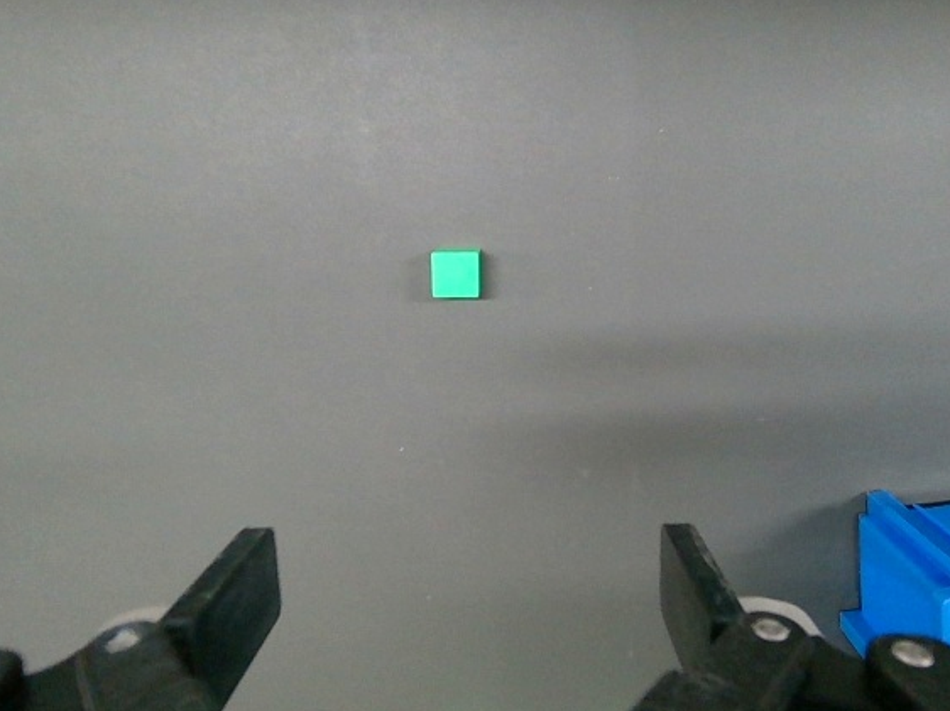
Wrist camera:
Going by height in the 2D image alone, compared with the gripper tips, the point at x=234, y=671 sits lower.
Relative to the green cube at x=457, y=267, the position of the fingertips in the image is lower.
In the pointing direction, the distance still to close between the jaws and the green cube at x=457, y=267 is 35 cm.
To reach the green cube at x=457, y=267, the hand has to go left.
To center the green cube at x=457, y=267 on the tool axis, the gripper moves 3 cm to the left and 7 cm up.
